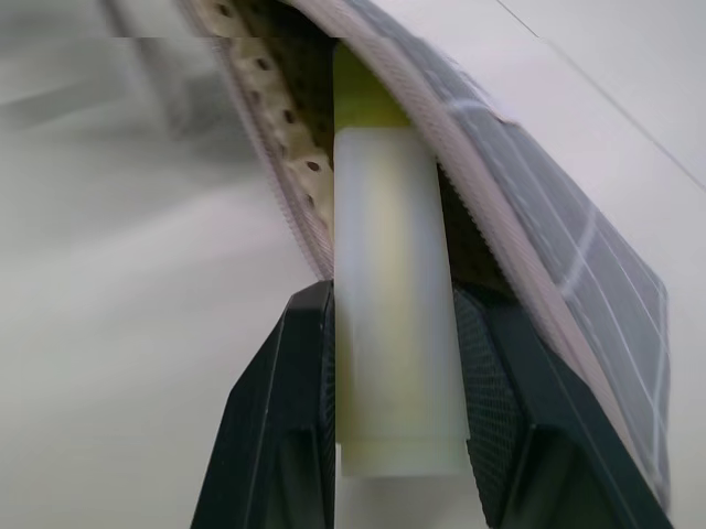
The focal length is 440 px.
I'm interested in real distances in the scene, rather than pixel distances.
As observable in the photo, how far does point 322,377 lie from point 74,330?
0.09 metres

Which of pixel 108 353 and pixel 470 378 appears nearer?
pixel 470 378

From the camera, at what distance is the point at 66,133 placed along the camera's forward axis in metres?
0.15

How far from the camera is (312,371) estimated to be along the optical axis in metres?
0.07

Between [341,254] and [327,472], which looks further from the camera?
[341,254]

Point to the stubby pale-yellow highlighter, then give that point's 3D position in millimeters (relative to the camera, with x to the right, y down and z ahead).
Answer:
(394, 332), at (9, 13, 82)

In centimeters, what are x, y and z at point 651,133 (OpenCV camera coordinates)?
(16.9, -7.3, 24.1)

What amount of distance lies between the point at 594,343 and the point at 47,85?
0.616ft

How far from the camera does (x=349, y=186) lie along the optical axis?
0.10 m

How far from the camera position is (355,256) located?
9.0 centimetres

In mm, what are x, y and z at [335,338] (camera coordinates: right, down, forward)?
(-2, 14, 83)

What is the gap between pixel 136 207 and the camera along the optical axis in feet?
0.45

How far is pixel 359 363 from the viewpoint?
0.264ft

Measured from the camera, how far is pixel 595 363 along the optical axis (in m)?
0.07

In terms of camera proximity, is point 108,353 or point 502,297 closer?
point 502,297

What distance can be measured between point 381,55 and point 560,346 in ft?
0.21

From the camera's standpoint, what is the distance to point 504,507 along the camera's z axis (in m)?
0.07

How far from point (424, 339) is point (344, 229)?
29mm
